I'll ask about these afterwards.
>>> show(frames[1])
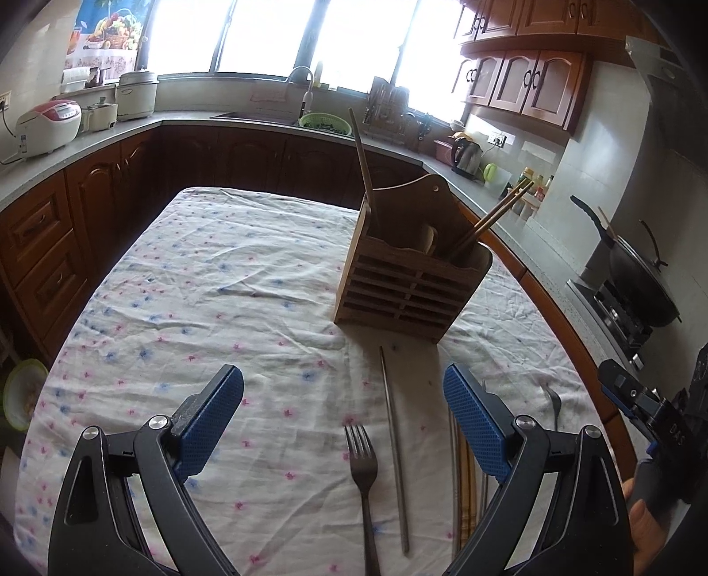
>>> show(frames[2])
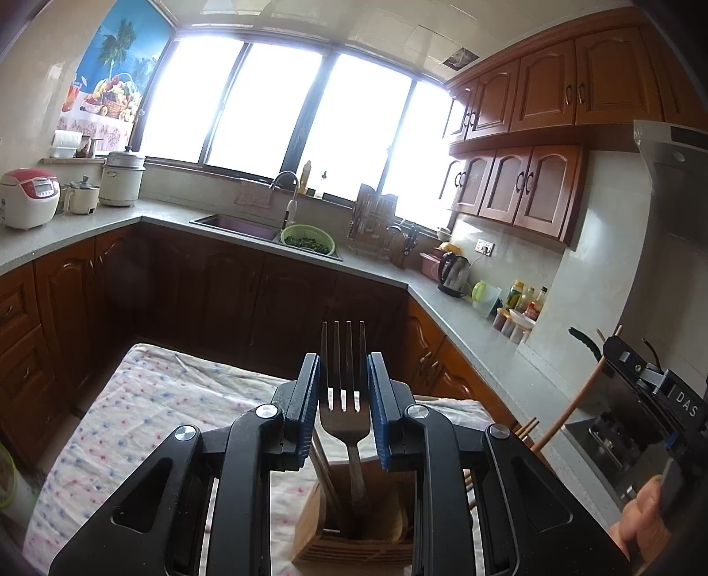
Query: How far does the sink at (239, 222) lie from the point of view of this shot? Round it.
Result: roughly 157 centimetres
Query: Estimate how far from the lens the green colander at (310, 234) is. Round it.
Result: roughly 155 centimetres
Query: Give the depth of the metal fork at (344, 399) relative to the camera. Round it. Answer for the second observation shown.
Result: roughly 11 centimetres
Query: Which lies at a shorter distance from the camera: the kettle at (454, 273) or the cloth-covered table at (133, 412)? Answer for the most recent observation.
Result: the cloth-covered table
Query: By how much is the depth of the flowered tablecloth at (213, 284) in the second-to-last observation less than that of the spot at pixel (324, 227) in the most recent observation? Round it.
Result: 142 centimetres
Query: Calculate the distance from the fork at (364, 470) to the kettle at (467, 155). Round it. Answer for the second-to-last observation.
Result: roughly 162 centimetres
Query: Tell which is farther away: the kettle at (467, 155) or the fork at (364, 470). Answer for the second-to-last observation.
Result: the kettle
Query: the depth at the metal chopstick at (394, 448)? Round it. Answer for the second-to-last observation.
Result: roughly 21 centimetres
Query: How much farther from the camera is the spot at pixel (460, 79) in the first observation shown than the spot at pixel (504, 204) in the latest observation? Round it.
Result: 21 centimetres
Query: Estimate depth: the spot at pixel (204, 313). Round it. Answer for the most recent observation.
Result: roughly 129 centimetres
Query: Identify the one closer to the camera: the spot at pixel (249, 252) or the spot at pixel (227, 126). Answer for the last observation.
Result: the spot at pixel (249, 252)
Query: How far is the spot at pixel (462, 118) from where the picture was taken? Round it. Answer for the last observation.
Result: roughly 135 centimetres
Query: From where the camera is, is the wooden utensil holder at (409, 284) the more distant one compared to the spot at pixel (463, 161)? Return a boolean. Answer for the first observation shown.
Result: false
